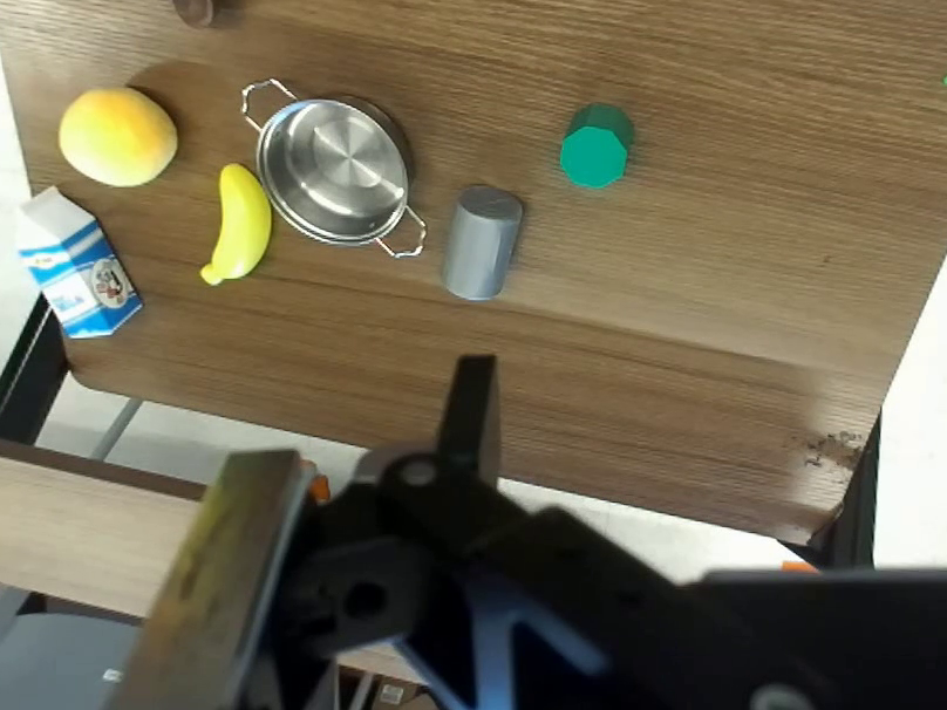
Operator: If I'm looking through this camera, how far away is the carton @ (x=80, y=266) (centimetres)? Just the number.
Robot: 61.0
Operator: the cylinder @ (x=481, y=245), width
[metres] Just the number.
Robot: 0.042
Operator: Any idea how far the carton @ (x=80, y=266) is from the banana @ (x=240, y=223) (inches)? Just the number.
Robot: 5.2
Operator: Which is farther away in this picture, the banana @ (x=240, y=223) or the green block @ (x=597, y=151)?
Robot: banana
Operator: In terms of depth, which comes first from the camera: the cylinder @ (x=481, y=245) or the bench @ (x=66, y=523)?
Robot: cylinder
